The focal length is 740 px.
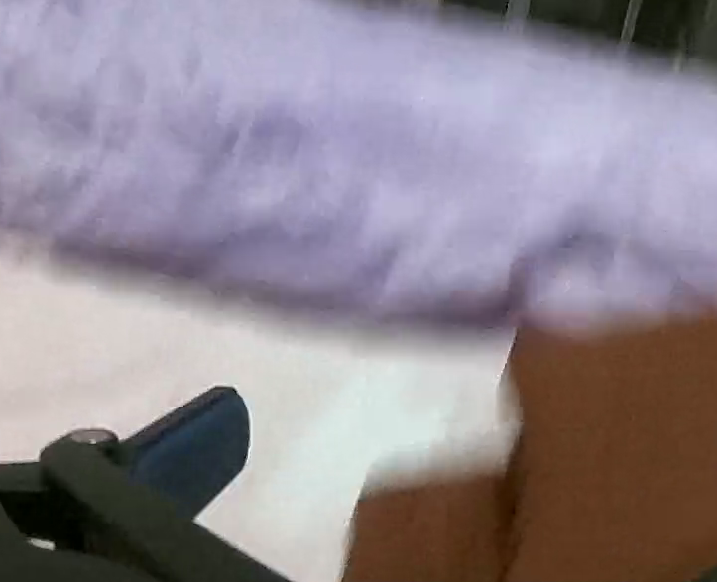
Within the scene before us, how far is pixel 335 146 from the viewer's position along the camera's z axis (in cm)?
55.4

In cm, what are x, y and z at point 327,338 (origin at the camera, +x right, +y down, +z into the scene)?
(-1.8, 2.7, 42.2)

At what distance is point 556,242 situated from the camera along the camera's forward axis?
517 mm

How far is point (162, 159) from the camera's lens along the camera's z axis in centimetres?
53.0

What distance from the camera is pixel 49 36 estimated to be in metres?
0.65

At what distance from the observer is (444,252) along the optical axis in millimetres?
501

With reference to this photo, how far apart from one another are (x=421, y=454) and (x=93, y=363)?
0.18 meters

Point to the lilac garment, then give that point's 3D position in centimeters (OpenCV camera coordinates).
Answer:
(318, 152), at (-3.1, -10.2, 54.4)

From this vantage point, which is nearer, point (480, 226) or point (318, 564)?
point (318, 564)

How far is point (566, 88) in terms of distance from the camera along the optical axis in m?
0.76

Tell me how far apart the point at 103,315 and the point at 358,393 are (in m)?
0.16

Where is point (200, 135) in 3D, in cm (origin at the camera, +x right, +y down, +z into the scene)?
(-12.2, -11.4, 54.3)

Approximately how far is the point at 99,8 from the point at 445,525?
0.67m

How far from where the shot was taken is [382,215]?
0.51 metres

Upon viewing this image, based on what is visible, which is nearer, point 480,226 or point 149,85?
point 480,226

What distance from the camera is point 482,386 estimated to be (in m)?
0.39

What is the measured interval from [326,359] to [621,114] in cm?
47.3

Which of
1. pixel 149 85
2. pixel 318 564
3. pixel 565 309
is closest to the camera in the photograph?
pixel 318 564
